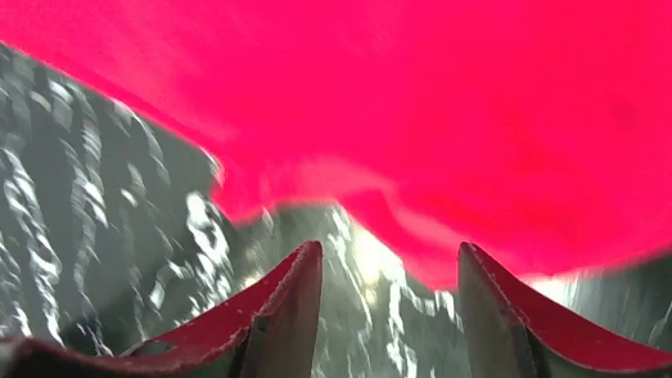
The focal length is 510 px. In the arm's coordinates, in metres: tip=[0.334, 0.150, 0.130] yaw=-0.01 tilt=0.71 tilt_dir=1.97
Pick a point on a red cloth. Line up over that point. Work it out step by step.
Red cloth: pixel (539, 68)
Going straight down, the gripper lands at: (464, 180)
Gap right in the picture ≈ 0.033 m
Gap up in the picture ≈ 0.054 m
Picture right, in the arm's axes = (cos(yaw), sin(yaw)) = (cos(-0.01), sin(-0.01)) = (1.000, -0.010)
Picture up, in the arm's axes = (-sin(yaw), cos(yaw)) = (0.010, 1.000)
Move = gap right × picture right + gap up × picture up = 0.033 × (1.000, -0.010) + 0.054 × (0.010, 1.000) = (0.034, 0.054) m
Target = tip + move = (0.334, 0.150) + (0.034, 0.054) = (0.368, 0.204) m
Length of the move = √(0.034² + 0.054²) = 0.064 m
Lined up to begin with (within 0.02 m)? 0.064 ≥ 0.02, so no
